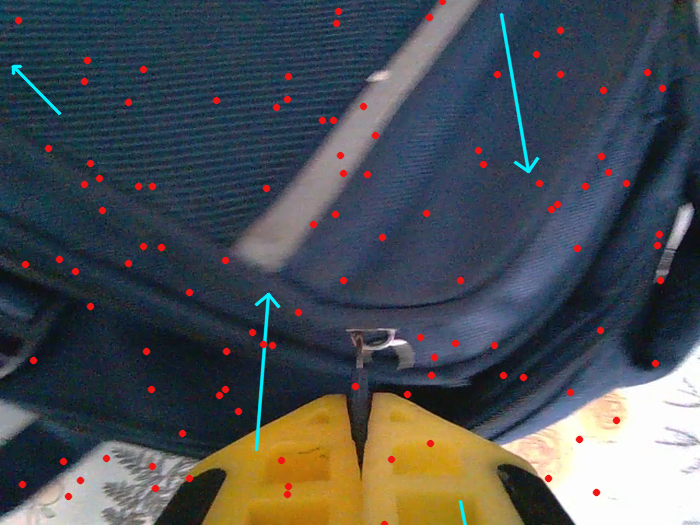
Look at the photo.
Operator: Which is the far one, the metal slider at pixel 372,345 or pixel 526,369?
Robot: pixel 526,369
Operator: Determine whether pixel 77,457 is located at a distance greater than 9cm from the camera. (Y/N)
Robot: Y
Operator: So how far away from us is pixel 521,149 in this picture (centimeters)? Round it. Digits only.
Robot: 11
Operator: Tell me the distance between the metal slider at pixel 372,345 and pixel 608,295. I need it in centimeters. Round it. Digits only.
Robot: 8
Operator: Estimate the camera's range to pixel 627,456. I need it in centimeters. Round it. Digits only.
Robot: 19
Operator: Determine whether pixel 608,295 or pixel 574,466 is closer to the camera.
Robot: pixel 608,295
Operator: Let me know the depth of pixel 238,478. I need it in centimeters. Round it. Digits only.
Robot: 6
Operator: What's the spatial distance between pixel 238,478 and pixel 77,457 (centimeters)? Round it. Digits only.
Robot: 13
